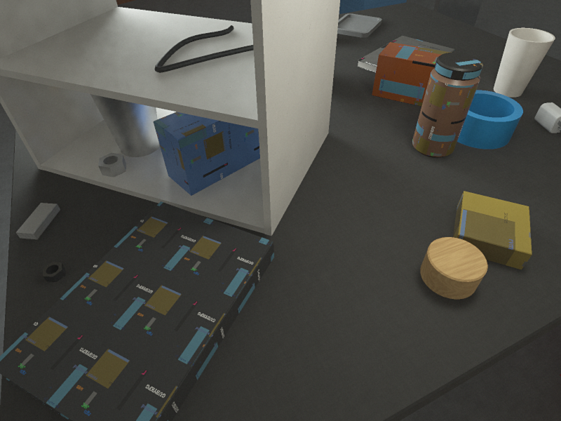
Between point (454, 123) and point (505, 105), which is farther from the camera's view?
point (505, 105)

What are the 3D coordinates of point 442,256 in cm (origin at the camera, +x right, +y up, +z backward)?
(16.8, -4.8, -38.8)

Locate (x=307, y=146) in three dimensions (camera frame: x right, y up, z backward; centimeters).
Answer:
(3.7, 8.7, -51.2)

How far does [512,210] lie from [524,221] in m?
0.020

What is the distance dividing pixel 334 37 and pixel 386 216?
0.811ft

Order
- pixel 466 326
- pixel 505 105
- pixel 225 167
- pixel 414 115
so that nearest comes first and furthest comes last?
pixel 466 326 → pixel 225 167 → pixel 505 105 → pixel 414 115

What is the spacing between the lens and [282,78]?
1.178 ft

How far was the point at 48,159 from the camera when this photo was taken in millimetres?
560

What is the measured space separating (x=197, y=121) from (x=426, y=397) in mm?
382

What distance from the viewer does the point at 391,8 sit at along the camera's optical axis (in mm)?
1092

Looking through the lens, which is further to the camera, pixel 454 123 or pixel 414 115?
pixel 414 115

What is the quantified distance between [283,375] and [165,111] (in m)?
0.500

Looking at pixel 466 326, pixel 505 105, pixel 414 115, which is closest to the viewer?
pixel 466 326

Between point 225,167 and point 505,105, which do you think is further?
point 505,105

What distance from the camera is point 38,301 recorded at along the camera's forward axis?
39.4cm

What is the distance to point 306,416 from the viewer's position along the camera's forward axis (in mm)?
311

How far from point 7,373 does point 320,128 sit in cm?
45.8

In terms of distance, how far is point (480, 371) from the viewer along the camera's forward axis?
0.357 m

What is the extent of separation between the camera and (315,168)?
21.74 inches

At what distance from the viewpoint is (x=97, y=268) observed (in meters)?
0.390

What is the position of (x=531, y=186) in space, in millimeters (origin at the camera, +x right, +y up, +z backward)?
(346, 33, -517)

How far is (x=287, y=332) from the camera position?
366mm

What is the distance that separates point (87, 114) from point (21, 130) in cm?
11.4
